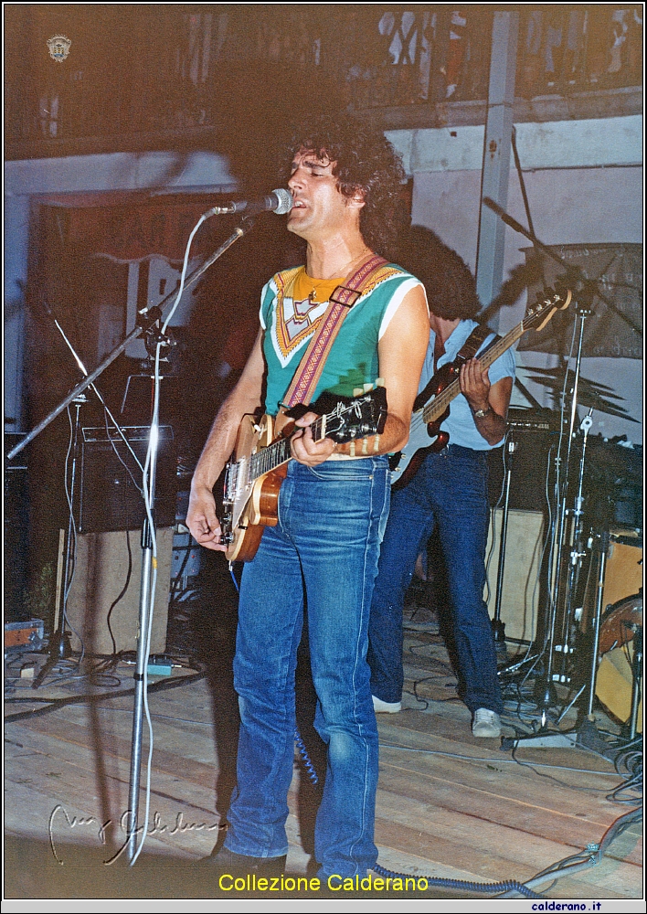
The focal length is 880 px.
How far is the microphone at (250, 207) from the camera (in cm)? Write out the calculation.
Opposite edges: (205, 212), (292, 206)
Real size parallel to the image plane ≈ 19.0 cm
Size in the image = √((292 − 205)² + (212 − 206)²) = 87 px
Distance from the camera = focal length × real size / size in the image = 880 × 19.0 / 87 = 192.2 cm
